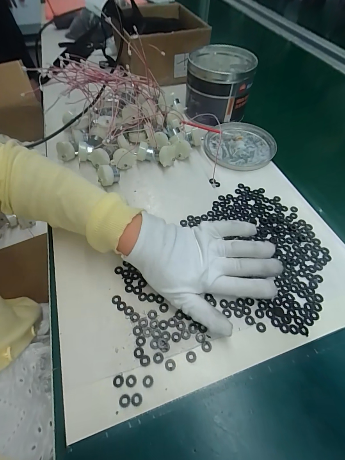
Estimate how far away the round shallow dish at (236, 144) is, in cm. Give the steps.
Endpoints: (203, 146), (277, 146)
True size ≈ 14.2 cm
Size in pixels = 277 − 203 = 74 px
Focal length ≈ 230 px
Distance from the camera = focal length × true size ÷ size in pixels = 230 × 14.2 ÷ 74 = 44.1 cm
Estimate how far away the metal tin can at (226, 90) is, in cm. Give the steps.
Endpoints: (214, 44), (214, 126)
True size ≈ 16.9 cm
Size in pixels = 126 − 44 = 82 px
Distance from the camera = focal length × true size ÷ size in pixels = 230 × 16.9 ÷ 82 = 47.4 cm
